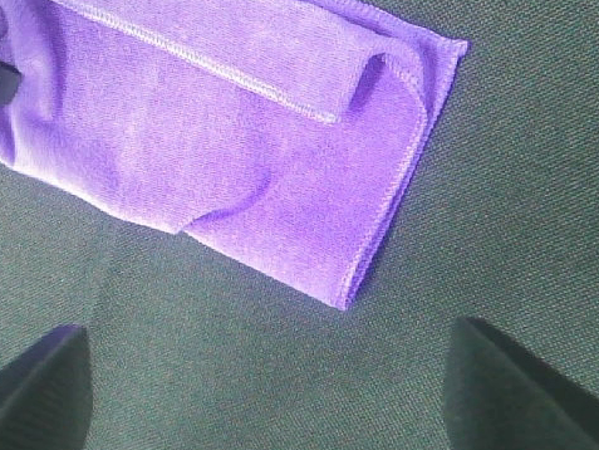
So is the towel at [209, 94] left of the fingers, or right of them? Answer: That's left.
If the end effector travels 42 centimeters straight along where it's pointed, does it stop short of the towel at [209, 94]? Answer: nope
